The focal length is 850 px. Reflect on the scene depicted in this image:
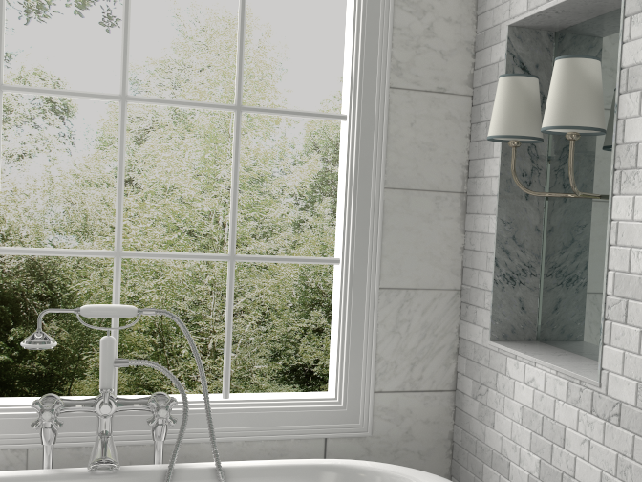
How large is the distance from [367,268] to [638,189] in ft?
3.92

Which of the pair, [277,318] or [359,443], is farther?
[277,318]

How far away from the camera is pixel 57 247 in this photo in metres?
7.73

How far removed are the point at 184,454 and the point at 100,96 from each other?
1.25 meters

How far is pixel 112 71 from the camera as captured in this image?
7763mm

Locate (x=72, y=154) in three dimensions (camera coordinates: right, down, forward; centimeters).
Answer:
(-220, -77, 772)

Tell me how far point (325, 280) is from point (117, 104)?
2523 millimetres

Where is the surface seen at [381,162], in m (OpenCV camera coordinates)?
(0.22, -0.29, 3.07)

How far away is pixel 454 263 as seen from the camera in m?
3.16

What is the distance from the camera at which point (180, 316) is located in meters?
8.01

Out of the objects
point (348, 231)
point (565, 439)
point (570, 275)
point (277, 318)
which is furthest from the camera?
point (277, 318)

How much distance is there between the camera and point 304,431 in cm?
305

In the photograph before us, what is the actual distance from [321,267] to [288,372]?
1.07m

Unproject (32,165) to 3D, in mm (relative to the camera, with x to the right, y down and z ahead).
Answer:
(-2521, -655, 7647)

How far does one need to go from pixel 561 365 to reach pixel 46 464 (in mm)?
1611

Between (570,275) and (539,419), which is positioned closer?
(539,419)

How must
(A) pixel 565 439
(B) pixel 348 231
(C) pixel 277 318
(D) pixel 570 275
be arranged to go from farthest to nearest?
(C) pixel 277 318 → (B) pixel 348 231 → (D) pixel 570 275 → (A) pixel 565 439

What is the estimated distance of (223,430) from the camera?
298 centimetres

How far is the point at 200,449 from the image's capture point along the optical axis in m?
2.97

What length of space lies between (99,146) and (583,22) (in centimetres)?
578

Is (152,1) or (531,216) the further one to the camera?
(152,1)

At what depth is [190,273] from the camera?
8.01 m

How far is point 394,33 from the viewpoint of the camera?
306 cm
